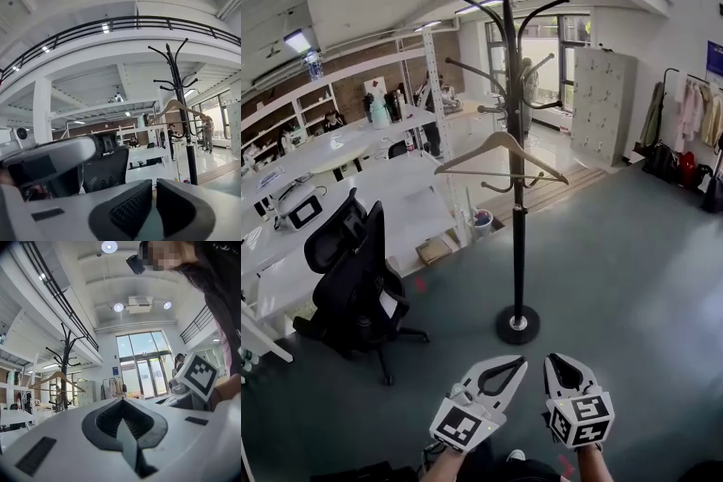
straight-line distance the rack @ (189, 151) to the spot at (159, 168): 4.3 ft
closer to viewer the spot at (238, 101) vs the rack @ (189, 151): the rack @ (189, 151)
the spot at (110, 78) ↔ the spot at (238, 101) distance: 12.7 ft
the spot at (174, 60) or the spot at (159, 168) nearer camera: the spot at (174, 60)
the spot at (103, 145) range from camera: 2.5 ft
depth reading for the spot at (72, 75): 8.1 ft
